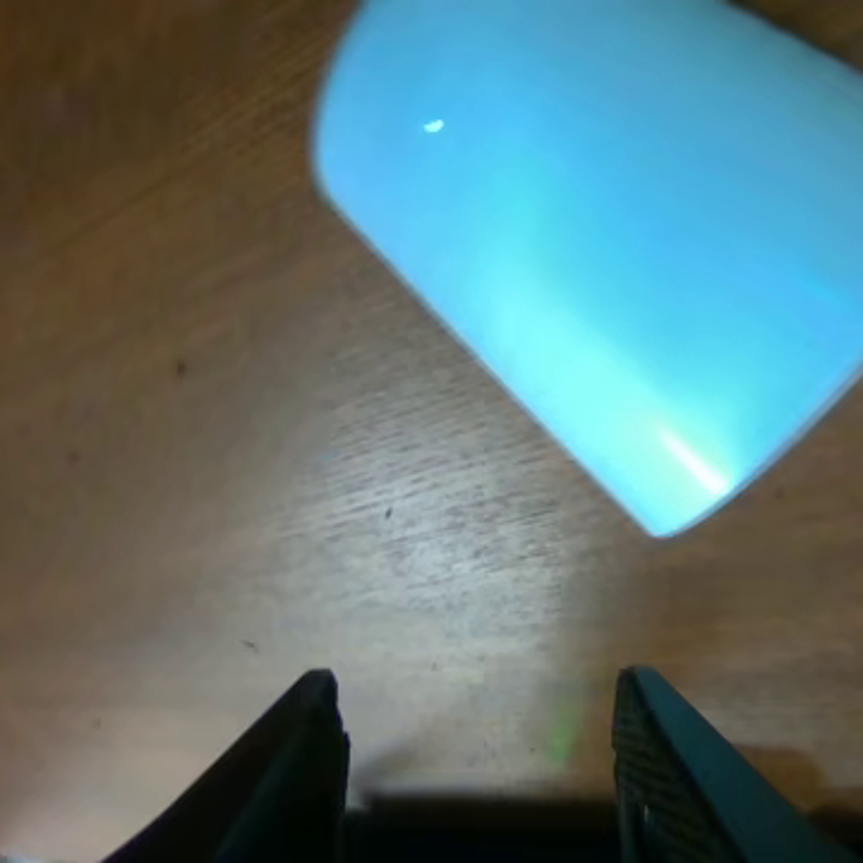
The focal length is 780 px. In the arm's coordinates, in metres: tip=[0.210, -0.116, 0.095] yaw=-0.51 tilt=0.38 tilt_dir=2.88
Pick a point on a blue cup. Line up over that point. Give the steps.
Blue cup: at (672, 214)
Where the gripper would land: (653, 361)
Gap right in the image: about 0.009 m
Gap up in the image: about 0.052 m
Image right, in the arm's axes = (cos(yaw), sin(yaw)) = (cos(-0.51), sin(-0.51)) = (0.873, -0.488)
Image up, in the arm's axes = (-sin(yaw), cos(yaw)) = (0.488, 0.873)
Move = gap right * image right + gap up * image up = 0.009 * (0.873, -0.488) + 0.052 * (0.488, 0.873) = (0.033, 0.041) m
Target = tip + move = (0.210, -0.116) + (0.033, 0.041) = (0.243, -0.075) m
Length of the move = sqrt(0.033^2 + 0.041^2) = 0.053 m
Lined up to begin with (within 0.02 m)? 0.053 >= 0.02, so no
